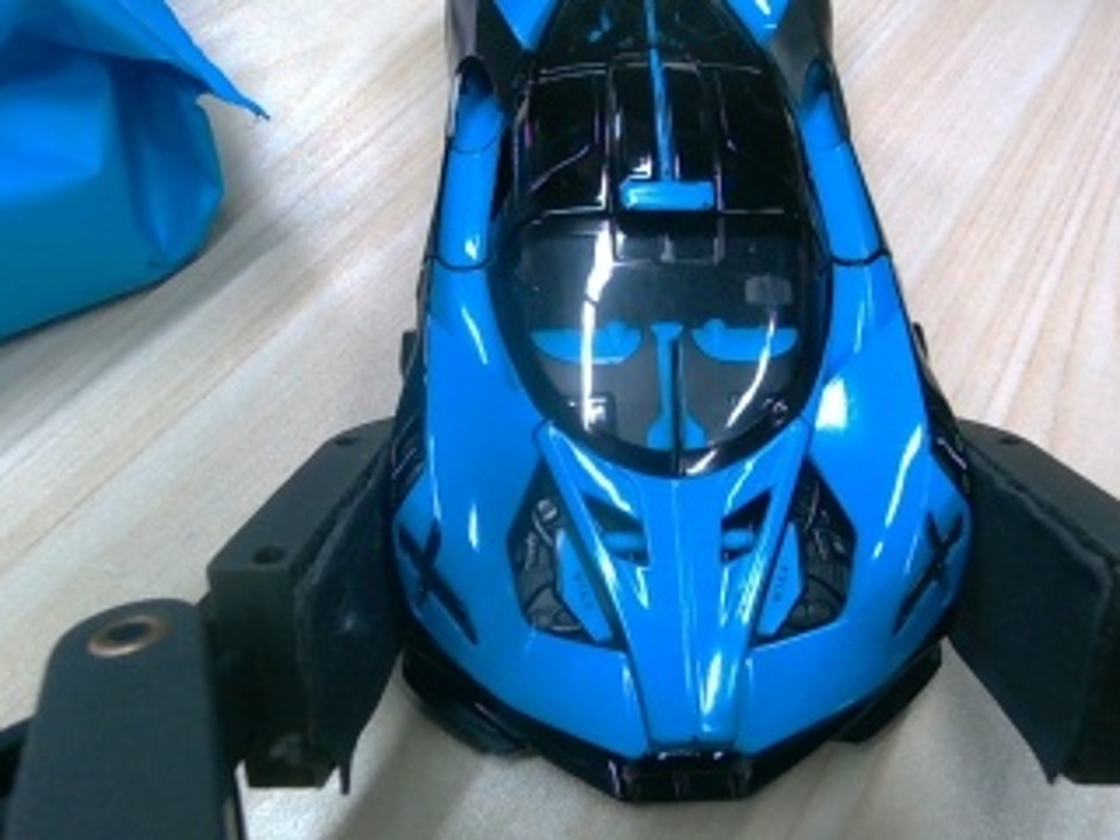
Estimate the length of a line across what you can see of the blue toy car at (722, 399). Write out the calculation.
Actual size ≈ 5.9 cm
Edge pixels: (404, 399), (943, 399)
Apparent size = 943 - 404 = 539 px
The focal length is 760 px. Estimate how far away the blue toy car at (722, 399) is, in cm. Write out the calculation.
Distance from the camera = focal length × actual size / apparent size = 760 × 5.9 / 539 = 8.3 cm
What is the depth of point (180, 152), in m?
0.117
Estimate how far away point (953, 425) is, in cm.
8.4
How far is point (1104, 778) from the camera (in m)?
0.066
